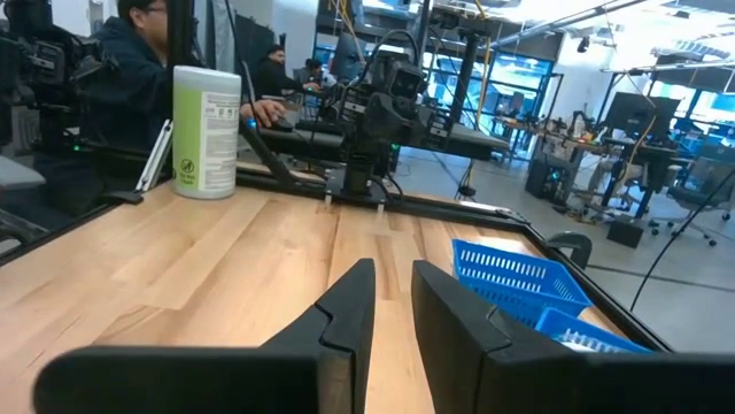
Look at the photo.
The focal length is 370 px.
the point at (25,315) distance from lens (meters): 0.32
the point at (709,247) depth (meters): 4.17
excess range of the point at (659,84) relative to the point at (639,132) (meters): 1.08
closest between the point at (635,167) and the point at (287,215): point at (287,215)
